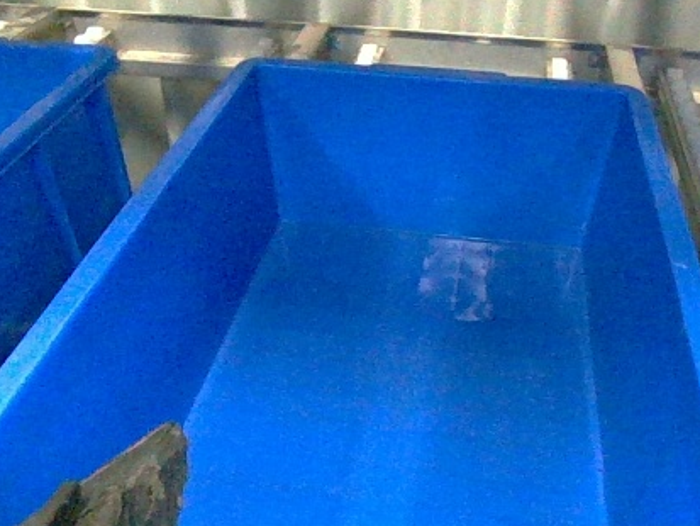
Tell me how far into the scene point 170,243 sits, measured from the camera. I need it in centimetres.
Looks like 48.8 cm.
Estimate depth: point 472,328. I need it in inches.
It's 23.2 in away.
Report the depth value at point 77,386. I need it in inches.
Looks like 14.7 in.
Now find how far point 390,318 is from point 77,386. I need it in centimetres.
About 29.5 cm apart.
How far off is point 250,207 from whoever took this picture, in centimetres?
The depth is 64.0 cm.
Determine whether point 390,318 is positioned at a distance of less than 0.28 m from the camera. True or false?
false
